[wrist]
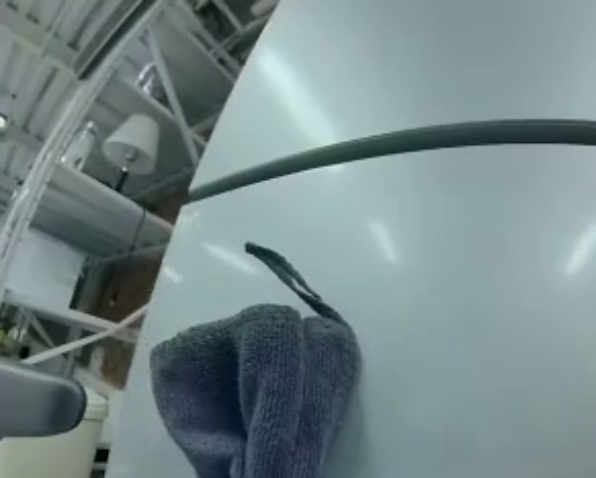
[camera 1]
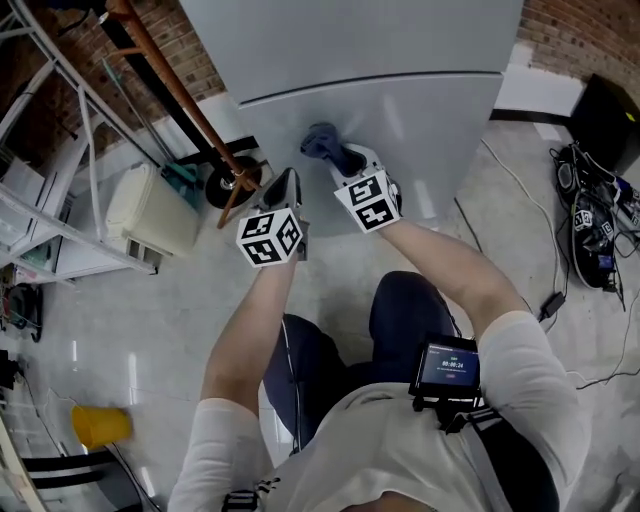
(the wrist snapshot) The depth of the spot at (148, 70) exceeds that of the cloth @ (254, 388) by 116.3 centimeters.
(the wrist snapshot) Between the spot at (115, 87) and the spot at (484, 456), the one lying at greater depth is the spot at (115, 87).
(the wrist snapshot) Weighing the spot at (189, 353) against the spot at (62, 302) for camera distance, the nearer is the spot at (189, 353).
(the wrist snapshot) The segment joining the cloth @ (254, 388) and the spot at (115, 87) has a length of 134.1 centimeters.
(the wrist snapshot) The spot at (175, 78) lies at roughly 154.6 centimeters from the camera.
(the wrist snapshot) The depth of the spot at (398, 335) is 10.8 centimeters.
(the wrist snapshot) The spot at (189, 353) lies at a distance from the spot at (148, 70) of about 150.6 centimeters.
